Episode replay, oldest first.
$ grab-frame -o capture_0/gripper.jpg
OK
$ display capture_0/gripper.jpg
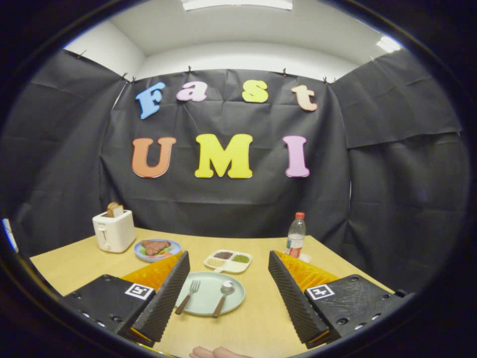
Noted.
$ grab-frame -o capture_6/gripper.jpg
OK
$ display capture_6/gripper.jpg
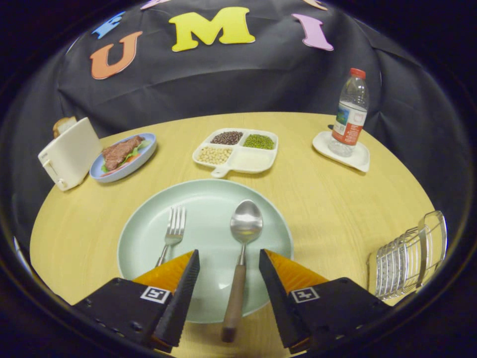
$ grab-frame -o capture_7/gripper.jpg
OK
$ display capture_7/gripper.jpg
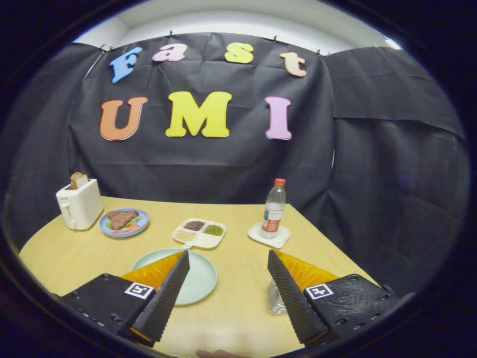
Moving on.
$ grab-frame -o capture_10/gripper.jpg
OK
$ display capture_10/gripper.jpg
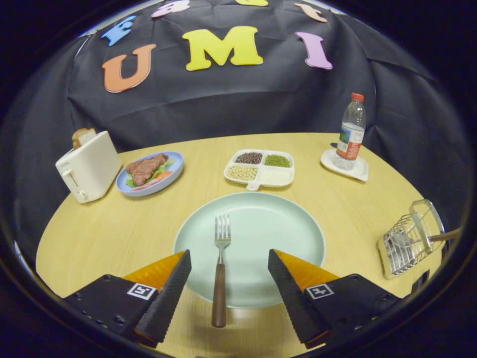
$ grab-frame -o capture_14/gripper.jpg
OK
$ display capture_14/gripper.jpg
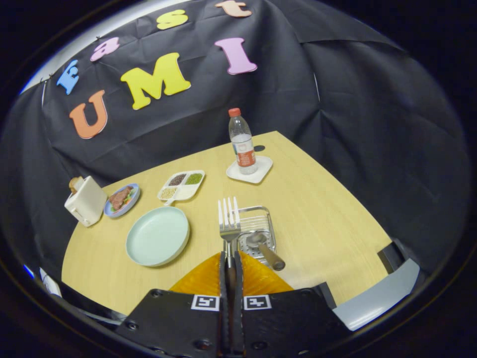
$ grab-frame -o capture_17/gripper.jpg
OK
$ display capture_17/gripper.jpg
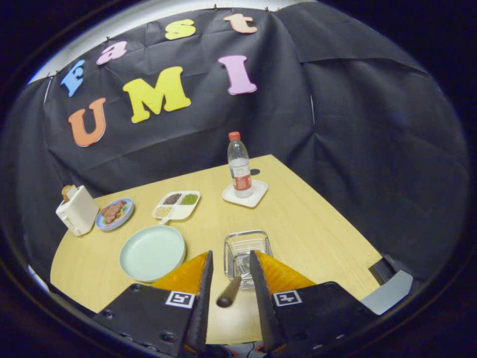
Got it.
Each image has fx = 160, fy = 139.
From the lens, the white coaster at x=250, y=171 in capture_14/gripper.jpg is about 505mm away.
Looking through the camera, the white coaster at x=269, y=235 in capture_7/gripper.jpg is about 497mm away.
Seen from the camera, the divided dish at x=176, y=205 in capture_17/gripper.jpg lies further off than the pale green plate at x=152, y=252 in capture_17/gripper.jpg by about 180mm.
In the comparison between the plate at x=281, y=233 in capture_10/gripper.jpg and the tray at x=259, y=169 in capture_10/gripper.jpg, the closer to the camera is the plate.
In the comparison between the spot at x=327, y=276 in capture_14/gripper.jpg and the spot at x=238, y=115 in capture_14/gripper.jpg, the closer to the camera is the spot at x=327, y=276 in capture_14/gripper.jpg.
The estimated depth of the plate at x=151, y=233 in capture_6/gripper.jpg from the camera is 178mm.
